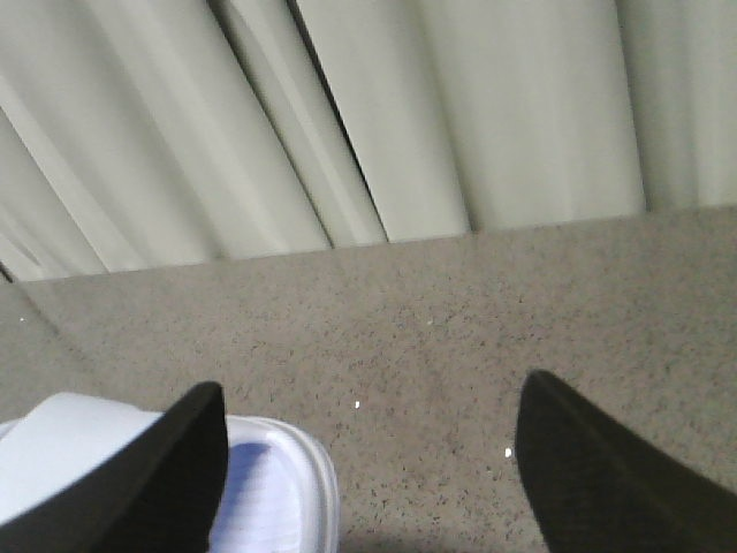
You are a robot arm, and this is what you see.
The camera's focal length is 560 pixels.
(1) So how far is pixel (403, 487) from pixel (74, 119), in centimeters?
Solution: 56.3 centimetres
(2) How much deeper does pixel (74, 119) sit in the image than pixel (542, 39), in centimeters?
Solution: 19.2 centimetres
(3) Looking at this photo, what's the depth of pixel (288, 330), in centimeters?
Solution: 58.1 centimetres
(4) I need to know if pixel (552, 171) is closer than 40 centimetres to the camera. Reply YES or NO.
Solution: NO
